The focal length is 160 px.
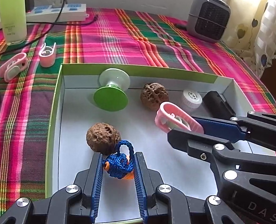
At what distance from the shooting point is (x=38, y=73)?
179 millimetres

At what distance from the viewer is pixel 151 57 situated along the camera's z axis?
261 millimetres

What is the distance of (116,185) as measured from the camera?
12.3cm

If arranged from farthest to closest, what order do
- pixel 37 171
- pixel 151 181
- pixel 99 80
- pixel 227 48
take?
1. pixel 227 48
2. pixel 99 80
3. pixel 37 171
4. pixel 151 181

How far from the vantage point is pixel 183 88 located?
212 millimetres

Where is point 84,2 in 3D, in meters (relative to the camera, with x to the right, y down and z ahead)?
(-0.161, -0.363, 0.432)

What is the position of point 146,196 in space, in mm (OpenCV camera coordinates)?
(5, 42, 73)

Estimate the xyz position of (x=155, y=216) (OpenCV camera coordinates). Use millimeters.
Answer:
(10, 48, 65)

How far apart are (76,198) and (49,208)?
0.051ft

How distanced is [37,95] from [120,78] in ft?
0.32

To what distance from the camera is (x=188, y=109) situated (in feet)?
0.63

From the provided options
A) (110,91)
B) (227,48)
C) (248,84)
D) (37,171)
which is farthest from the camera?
(227,48)

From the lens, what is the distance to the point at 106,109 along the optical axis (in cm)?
16.6

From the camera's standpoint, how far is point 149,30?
1.147 feet

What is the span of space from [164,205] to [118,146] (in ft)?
0.21

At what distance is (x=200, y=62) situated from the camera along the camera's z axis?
301 mm

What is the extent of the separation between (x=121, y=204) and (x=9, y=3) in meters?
0.32

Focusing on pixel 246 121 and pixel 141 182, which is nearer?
pixel 141 182

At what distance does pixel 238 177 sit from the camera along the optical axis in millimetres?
69

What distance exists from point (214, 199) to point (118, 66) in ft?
0.49

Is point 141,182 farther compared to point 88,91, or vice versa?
point 88,91

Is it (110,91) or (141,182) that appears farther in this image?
(110,91)

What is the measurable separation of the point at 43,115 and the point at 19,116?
1.15 inches
